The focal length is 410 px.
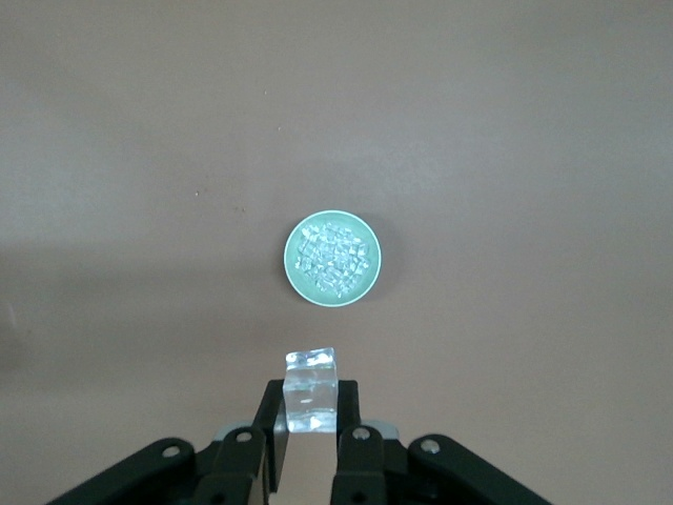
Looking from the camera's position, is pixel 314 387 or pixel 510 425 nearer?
pixel 314 387

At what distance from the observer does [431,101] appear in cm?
59.6

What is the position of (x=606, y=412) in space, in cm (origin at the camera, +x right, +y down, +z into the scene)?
(43.3, 25.7, 65.3)

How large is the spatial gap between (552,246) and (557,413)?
10.72 inches

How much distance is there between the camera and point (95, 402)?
2.073 feet

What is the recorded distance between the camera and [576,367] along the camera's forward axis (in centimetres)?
64.3

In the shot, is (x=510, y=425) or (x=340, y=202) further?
(x=510, y=425)

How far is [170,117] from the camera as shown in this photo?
0.590 m

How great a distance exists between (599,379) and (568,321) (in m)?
0.112

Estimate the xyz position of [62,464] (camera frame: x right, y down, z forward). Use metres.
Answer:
(-0.440, 0.335, 0.642)

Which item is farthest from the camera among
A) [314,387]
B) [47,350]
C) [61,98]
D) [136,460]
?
[47,350]

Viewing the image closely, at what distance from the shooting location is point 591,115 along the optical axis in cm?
60.2

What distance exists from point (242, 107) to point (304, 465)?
0.563 m

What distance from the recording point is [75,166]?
594 millimetres

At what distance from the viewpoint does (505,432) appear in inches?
25.70

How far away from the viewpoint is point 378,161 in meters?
0.603

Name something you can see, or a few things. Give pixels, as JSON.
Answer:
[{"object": "clear ice cube", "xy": [313, 386]}]

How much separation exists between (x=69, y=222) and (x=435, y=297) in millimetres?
563
